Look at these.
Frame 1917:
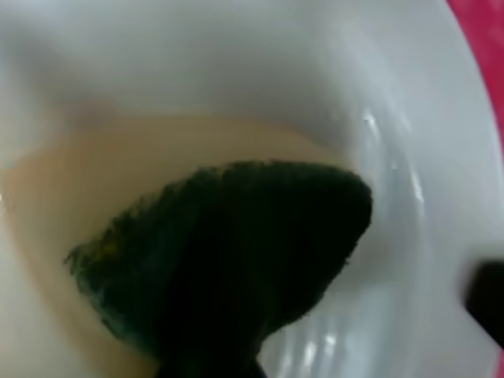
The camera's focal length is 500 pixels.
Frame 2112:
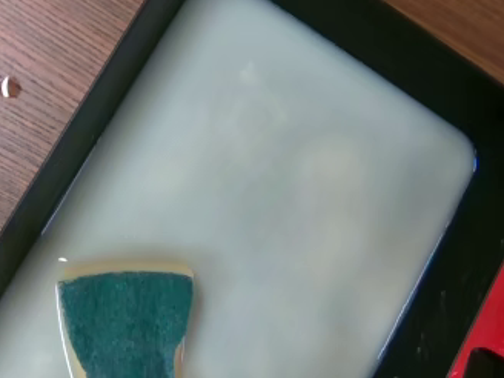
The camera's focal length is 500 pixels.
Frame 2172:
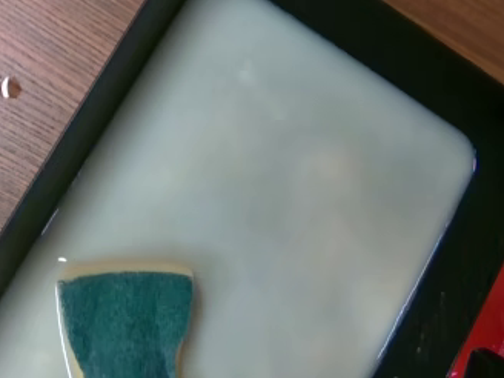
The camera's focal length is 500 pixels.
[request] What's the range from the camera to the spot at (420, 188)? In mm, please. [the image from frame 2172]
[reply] 260
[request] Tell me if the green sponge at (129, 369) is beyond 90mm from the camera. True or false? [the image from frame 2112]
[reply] true
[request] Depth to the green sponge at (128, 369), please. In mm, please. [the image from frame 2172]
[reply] 192
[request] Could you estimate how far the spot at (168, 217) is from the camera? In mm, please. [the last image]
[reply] 228
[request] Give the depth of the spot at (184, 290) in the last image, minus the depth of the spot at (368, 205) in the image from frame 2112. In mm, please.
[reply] -54
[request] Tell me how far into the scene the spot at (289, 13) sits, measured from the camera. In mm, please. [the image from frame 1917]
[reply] 101
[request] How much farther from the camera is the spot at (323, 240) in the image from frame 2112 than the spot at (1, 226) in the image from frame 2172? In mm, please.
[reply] 34
